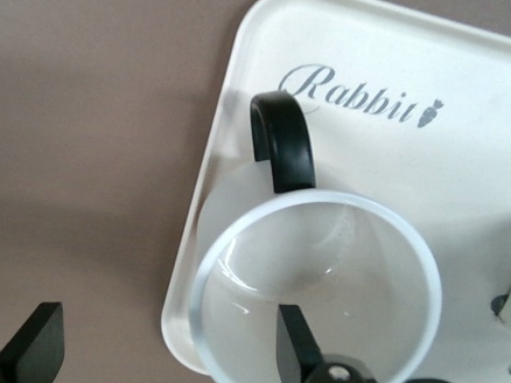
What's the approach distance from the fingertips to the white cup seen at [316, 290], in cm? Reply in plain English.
Only counting the approach direction, the white cup seen at [316, 290] is forward of the fingertip plane by 9.2 centimetres.
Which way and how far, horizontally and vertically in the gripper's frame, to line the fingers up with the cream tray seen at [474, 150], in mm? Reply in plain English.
To line the gripper up with the cream tray seen at [474, 150] in its own frame, it should move 160 millimetres right and 63 millimetres up.
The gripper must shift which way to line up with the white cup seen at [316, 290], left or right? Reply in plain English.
Horizontally, the white cup seen at [316, 290] is offset from the gripper to the right.
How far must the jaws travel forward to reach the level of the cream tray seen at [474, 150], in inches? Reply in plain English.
Ignoring sideways offset, the cream tray seen at [474, 150] is ahead of the fingertips along the approach axis by 3.4 inches.
